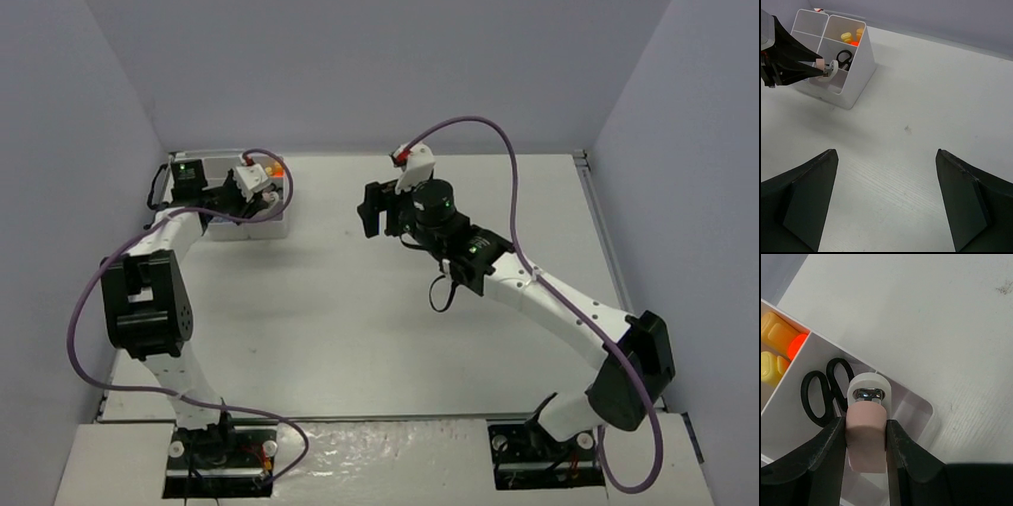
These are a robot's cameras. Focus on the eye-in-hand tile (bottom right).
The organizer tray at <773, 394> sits 17.9 centimetres from the camera.
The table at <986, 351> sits 26.0 centimetres from the camera.
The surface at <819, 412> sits 21.1 centimetres from the camera.
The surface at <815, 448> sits 9.6 centimetres from the camera.
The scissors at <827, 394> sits 21.2 centimetres from the camera.
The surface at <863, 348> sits 30.0 centimetres from the camera.
